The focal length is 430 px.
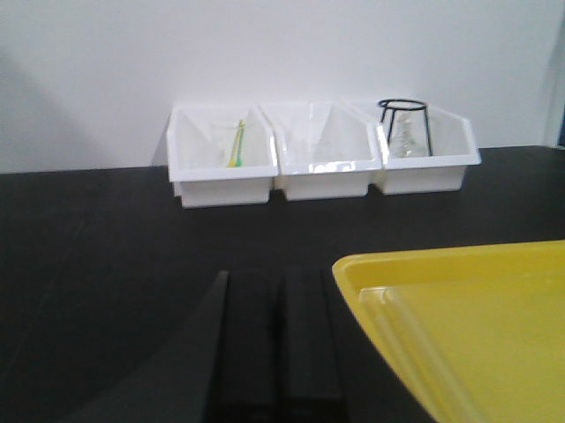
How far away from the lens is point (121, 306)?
1.453ft

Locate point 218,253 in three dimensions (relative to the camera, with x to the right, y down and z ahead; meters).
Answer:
(-0.068, 0.075, 0.538)

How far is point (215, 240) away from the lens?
1.858 ft

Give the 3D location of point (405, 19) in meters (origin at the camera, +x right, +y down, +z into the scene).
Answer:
(0.245, -0.321, 0.815)

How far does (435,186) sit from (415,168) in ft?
0.201

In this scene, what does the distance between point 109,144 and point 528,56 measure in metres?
0.841

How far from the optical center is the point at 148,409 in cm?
6.2

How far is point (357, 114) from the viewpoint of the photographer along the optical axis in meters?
0.747

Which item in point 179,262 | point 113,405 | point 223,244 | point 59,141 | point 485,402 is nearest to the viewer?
point 113,405

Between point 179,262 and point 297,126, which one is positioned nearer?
point 179,262

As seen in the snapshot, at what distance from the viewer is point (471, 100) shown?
0.902 meters

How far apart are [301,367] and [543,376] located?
1.214ft

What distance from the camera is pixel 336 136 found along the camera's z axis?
0.802 metres

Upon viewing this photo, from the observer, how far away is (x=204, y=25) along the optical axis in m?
0.757

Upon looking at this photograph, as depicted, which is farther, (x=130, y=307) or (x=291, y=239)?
(x=291, y=239)

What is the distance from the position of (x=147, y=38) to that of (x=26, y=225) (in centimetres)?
36.3

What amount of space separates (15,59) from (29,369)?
0.563m

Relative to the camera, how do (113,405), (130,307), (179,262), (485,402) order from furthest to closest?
1. (179,262)
2. (130,307)
3. (485,402)
4. (113,405)

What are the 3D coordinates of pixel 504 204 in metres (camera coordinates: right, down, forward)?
(0.355, 0.018, 0.675)

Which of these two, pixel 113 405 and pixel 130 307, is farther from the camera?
pixel 130 307

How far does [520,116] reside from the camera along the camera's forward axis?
935 mm

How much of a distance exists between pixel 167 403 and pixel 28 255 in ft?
1.808

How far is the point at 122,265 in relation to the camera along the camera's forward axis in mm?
512
